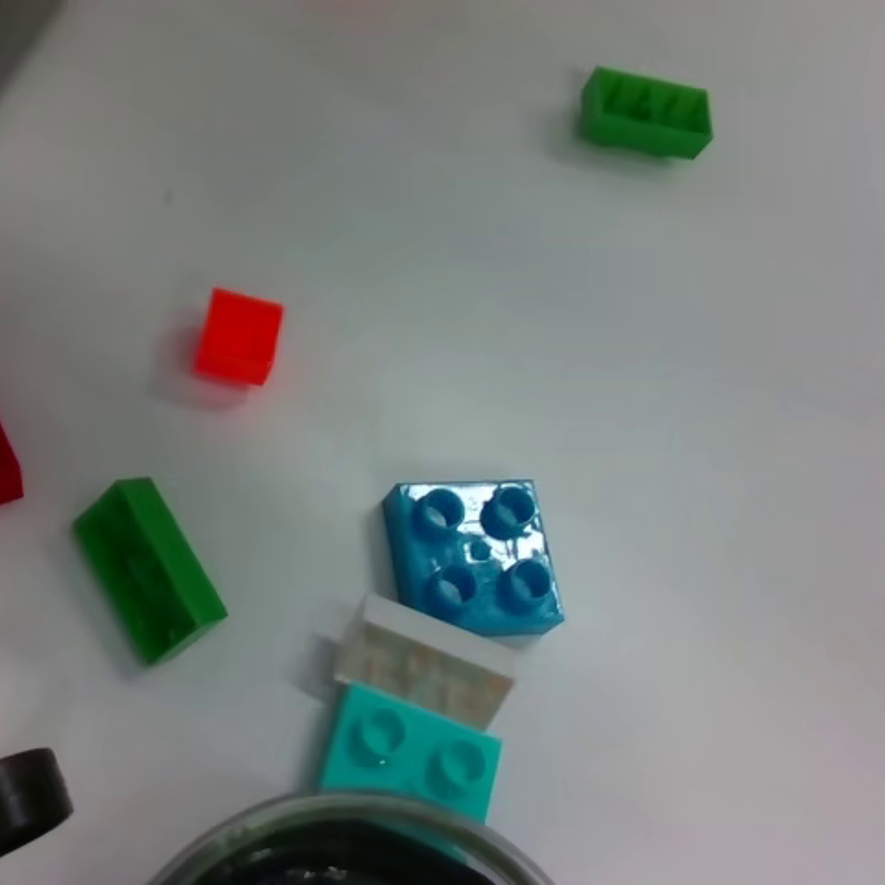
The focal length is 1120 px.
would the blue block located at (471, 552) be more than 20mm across yes
